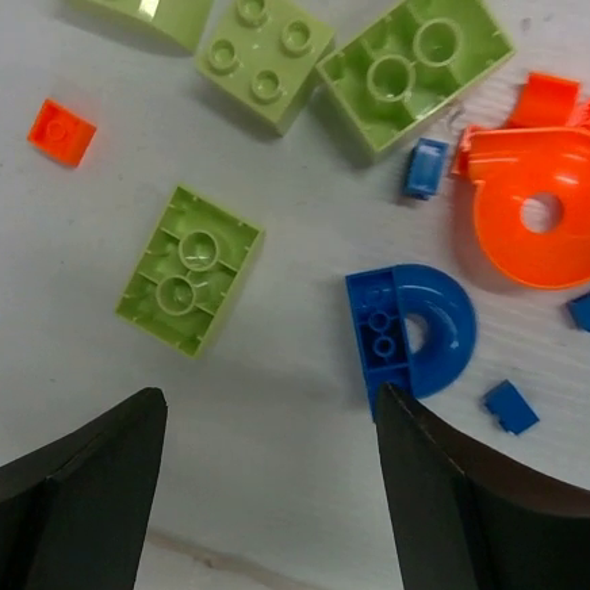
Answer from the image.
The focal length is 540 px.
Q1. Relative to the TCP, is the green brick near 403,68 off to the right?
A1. Yes

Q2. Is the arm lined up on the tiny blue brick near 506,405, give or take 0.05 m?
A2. No

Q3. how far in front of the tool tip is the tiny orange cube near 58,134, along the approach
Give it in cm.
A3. 8.4 cm

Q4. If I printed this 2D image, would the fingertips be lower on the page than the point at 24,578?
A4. No

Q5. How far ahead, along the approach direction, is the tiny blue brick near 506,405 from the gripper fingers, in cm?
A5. 1.3 cm

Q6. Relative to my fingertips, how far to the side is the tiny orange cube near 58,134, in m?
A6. Left: 0.072 m

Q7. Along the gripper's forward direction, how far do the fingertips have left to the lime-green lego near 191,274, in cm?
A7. 4.1 cm

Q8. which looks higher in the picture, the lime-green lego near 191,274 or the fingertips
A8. The lime-green lego near 191,274

